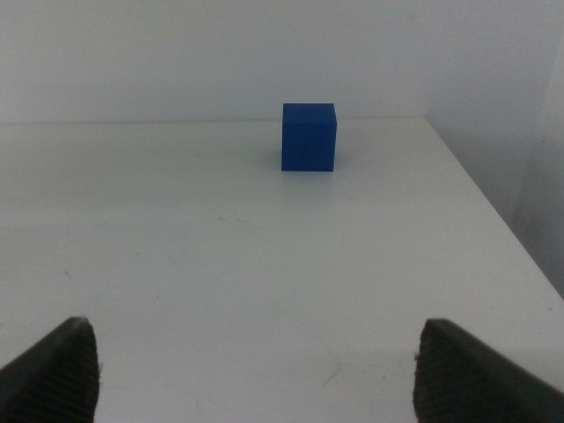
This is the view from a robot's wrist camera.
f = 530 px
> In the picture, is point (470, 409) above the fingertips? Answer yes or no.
no
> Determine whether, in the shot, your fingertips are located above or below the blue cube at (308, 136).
below
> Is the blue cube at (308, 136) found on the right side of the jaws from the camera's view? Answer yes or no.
yes
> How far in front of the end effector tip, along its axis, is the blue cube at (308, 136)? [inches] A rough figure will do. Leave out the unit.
15
